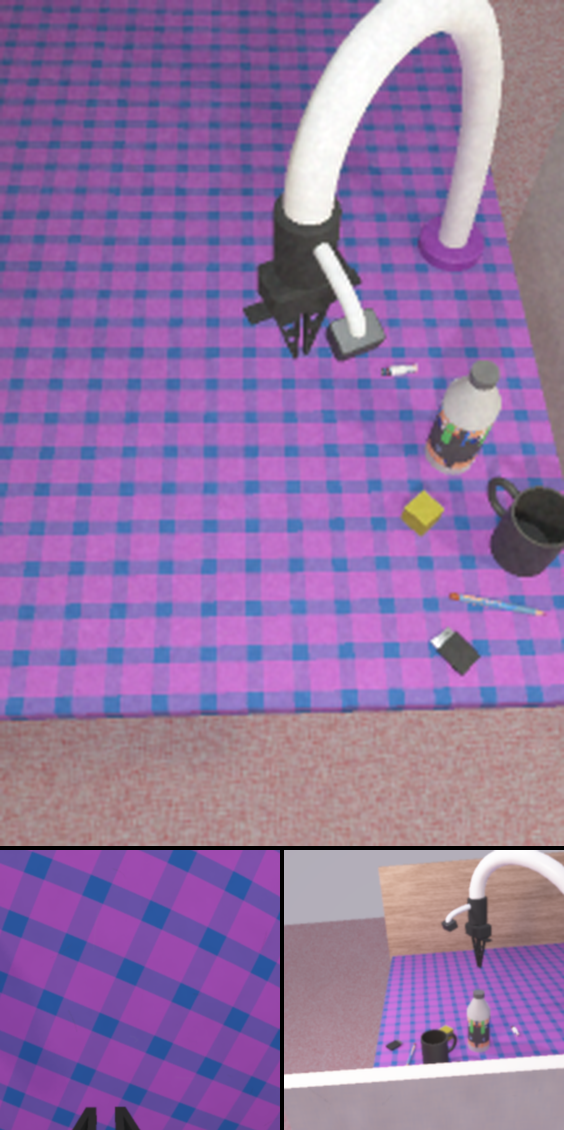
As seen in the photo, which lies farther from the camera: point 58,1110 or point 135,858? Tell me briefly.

It's point 58,1110.

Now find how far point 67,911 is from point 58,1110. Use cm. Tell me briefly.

17.1 cm

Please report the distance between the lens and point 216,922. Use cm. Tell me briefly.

The camera is 29.2 cm from point 216,922.

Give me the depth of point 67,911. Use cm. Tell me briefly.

Roughly 28.5 cm.

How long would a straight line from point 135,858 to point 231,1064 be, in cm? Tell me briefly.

About 18.4 cm, straight-line.

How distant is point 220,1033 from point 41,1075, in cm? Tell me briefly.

I get 15.4 cm.

